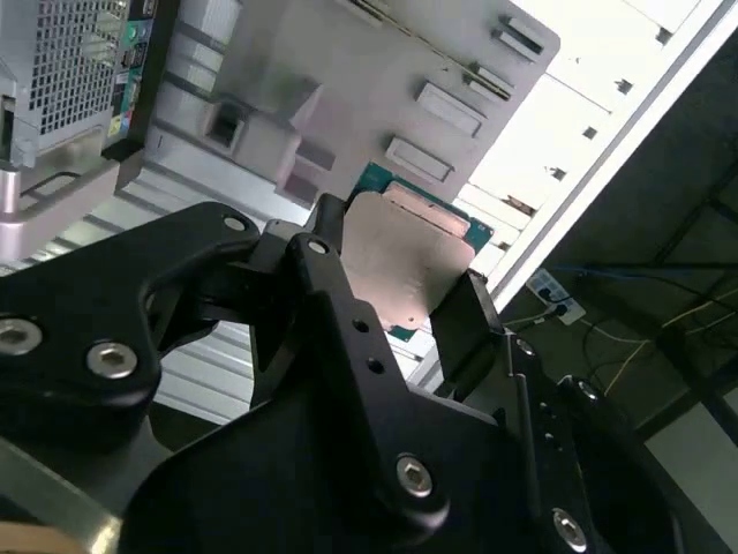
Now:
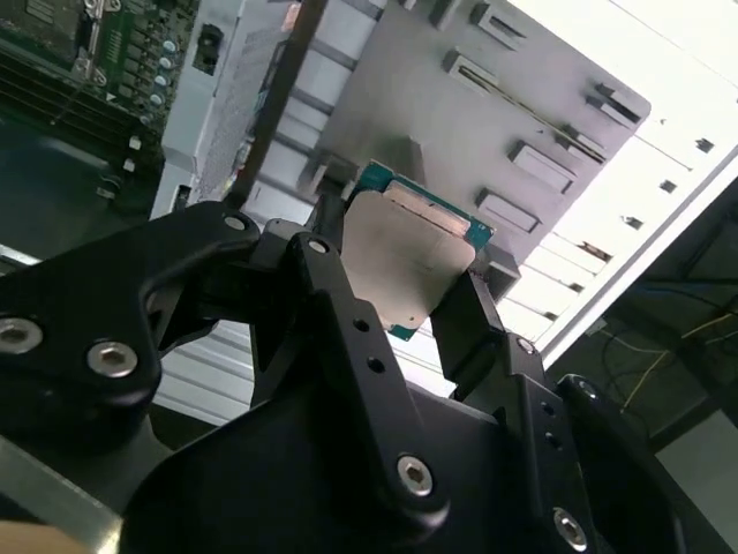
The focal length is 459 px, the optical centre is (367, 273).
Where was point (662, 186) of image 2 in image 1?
[585, 133]
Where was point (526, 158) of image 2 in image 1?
[430, 98]
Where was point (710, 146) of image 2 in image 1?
[630, 86]
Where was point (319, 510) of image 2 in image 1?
on the gripper
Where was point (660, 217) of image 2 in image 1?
[583, 167]
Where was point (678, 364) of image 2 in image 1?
[659, 354]
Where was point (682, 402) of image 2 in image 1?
[664, 393]
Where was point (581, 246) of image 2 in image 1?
[506, 200]
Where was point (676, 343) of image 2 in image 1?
[655, 332]
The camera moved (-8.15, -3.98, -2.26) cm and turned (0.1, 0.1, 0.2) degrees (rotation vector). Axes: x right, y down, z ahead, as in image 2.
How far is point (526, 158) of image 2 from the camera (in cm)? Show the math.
In image 1: (430, 98)
Lens distortion: small
Corrected for the turn = (430, 98) rotated by (-0.1, -0.1, -0.2) degrees = (429, 99)
Shift in x = 429 - 526 = -97 px
Pixels from centre = 429 - 367 = 62 px
Depth = (focal length · move right - pixels from centre · move ahead) / shift = (459 · (-8.15) - 62 · (-2.26)) / (-97) = (-3740.85 - (-140.12)) / (-97) = -3600.73 / (-97) = 37.1 cm
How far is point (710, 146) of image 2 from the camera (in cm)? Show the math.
In image 1: (630, 86)
Lens distortion: small
Corrected for the turn = (630, 86) rotated by (-0.1, -0.1, -0.2) degrees = (628, 86)
Shift in x = 628 - 710 = -82 px
Pixels from centre = 628 - 367 = 261 px
Depth = (focal length · move right - pixels from centre · move ahead) / shift = (459 · (-8.15) - 261 · (-2.26)) / (-82) = (-3740.85 - (-589.86)) / (-82) = -3150.99 / (-82) = 38.4 cm
